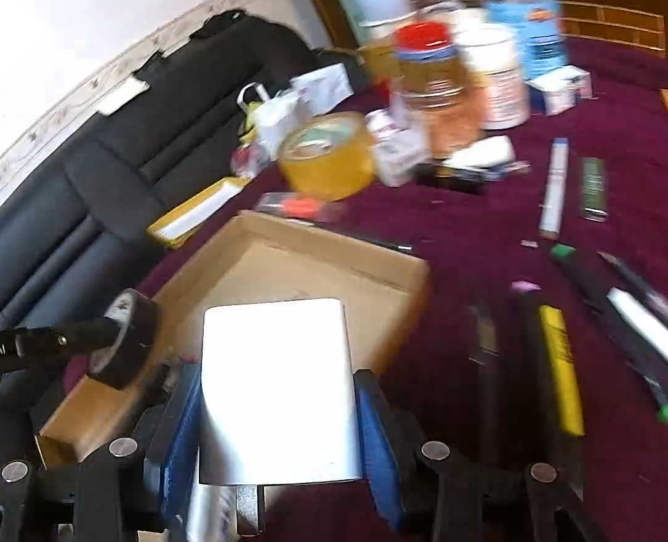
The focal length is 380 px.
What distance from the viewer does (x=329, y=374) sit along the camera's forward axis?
0.104 m

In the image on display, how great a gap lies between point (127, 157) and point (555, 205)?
3.759ft

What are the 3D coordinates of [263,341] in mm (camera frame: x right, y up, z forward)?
(-21, -21, 111)

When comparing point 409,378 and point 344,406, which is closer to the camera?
point 344,406

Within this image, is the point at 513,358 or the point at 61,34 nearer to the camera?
the point at 513,358

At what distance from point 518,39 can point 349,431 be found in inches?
18.31

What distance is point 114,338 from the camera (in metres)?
0.191

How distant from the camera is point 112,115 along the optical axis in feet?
3.258

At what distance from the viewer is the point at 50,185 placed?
0.894m

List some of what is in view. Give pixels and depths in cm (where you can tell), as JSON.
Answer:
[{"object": "burgundy cloth", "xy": [656, 519]}, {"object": "white plug block", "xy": [276, 345], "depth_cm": 11.0}]

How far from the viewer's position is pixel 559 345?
0.674 feet

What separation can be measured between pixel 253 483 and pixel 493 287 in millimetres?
229

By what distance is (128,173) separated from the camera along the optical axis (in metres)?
1.019

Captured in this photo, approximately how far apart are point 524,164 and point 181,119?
1107mm

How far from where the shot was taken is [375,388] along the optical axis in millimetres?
102

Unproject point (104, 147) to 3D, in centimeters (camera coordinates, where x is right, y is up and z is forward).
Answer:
(-70.2, 39.4, 97.7)

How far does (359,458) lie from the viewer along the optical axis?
0.307 feet

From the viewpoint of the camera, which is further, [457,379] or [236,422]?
[457,379]
